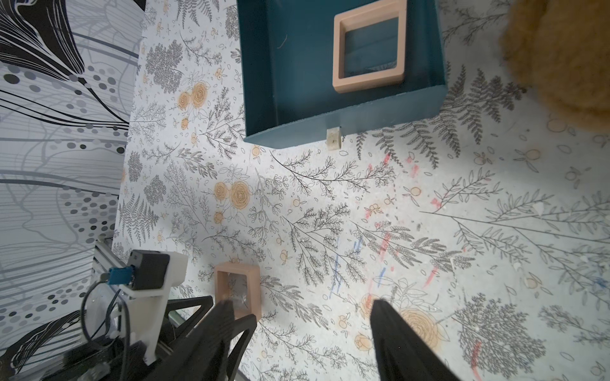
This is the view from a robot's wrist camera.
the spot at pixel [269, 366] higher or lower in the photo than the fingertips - lower
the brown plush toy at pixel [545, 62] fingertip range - 20 cm
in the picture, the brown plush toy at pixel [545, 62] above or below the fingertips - above
